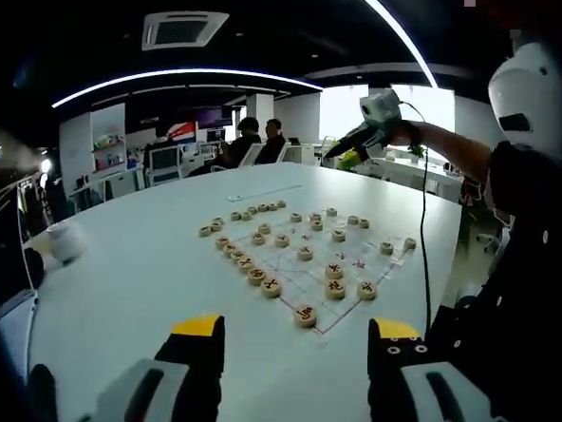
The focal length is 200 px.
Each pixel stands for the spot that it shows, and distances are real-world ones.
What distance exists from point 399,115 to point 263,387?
1.545 feet

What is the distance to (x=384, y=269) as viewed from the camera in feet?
0.91

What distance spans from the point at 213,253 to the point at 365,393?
0.31 meters

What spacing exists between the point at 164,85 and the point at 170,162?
301.1 centimetres

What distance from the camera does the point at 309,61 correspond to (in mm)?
3613

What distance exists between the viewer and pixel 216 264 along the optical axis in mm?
303

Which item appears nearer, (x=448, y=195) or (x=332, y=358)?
(x=332, y=358)

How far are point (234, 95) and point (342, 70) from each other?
12.307 ft

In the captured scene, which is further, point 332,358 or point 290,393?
point 332,358

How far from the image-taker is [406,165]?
6.454 feet

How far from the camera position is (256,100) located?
563.8 centimetres

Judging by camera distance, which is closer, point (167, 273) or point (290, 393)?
point (290, 393)

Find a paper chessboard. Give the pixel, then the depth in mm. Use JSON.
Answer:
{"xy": [300, 276], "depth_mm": 277}

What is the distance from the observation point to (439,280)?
9.13 inches

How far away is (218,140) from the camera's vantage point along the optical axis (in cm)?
317.6

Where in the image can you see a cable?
(422, 230)

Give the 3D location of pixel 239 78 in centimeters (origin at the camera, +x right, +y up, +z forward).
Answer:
(-112.0, 350.8, 435.2)

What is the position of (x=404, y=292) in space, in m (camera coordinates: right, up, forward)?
(0.174, -0.111, 0.224)

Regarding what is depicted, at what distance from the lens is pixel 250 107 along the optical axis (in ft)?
19.39
